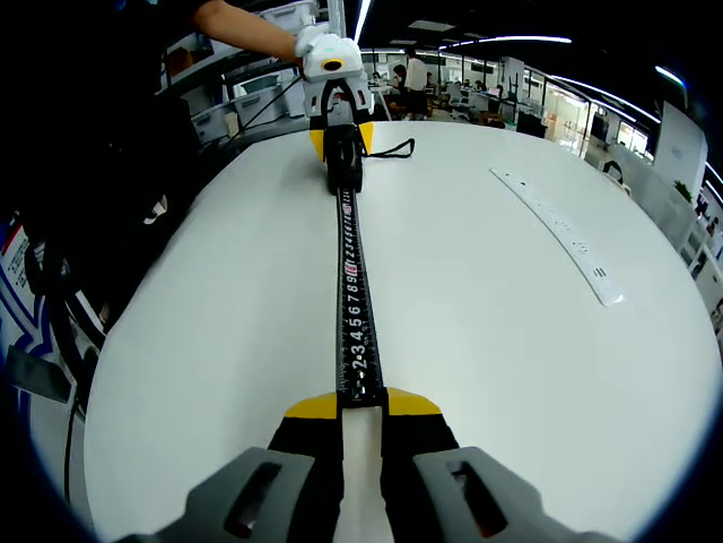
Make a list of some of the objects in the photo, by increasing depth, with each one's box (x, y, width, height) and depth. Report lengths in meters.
- plastic storage bin: [233, 85, 54, 44], 1.037 m
- plastic storage bin: [278, 69, 27, 49], 1.039 m
- plastic storage bin: [191, 104, 41, 40], 1.082 m
- office chair: [447, 85, 23, 36], 3.758 m

